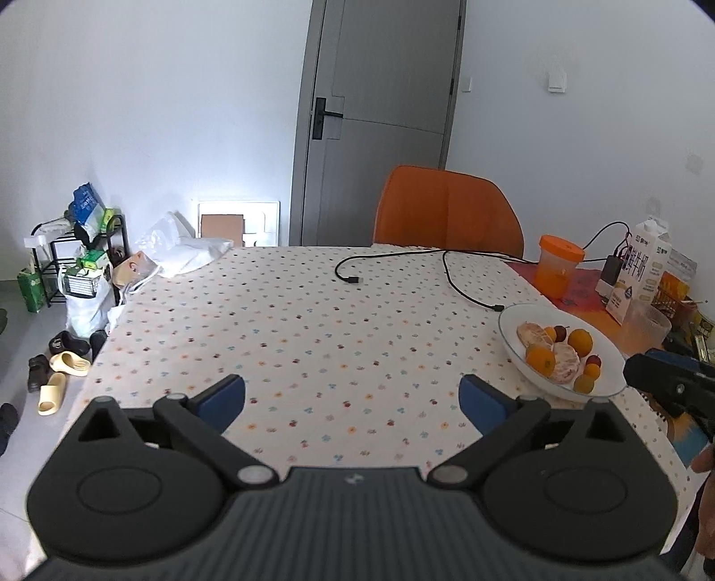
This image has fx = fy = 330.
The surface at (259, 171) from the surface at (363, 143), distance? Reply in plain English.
Just about 0.59 metres.
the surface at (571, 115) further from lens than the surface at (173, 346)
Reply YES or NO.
YES
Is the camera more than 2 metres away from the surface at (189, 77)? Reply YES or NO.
NO
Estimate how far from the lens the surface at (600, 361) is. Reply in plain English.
The depth is 0.37 metres.
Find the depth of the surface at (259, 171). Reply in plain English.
Maybe 1.67 metres.
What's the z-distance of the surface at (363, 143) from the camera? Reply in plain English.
About 1.70 metres.
